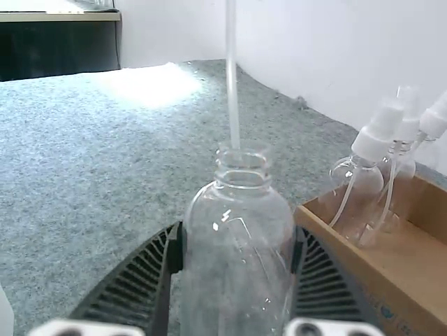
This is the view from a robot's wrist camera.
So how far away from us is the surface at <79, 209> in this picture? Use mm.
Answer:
Looks like 306 mm.
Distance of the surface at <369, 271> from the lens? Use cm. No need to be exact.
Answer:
Somewhere near 22 cm.
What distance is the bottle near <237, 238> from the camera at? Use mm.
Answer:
Somewhere near 113 mm.
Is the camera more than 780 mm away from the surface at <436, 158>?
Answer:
no
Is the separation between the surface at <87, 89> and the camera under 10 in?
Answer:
no
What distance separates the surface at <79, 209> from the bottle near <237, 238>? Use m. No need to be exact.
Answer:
Roughly 0.24 m.
